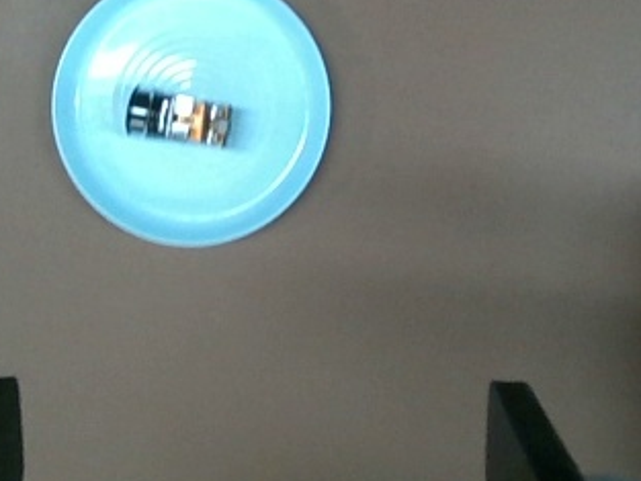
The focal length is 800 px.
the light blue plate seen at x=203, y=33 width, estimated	187 mm
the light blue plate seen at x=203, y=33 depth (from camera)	545 mm
